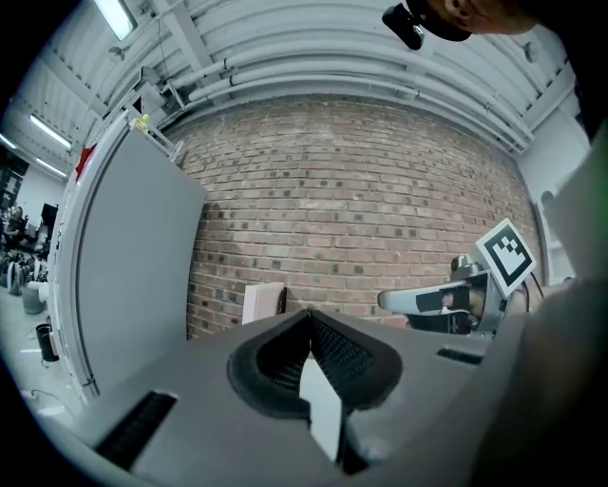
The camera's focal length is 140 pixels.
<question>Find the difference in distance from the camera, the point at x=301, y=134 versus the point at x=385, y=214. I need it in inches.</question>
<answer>5.6</answer>
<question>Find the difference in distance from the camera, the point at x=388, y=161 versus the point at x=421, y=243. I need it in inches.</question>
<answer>4.0</answer>
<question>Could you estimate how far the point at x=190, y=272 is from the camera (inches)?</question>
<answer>25.6</answer>
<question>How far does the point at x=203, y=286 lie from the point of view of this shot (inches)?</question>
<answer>24.8</answer>
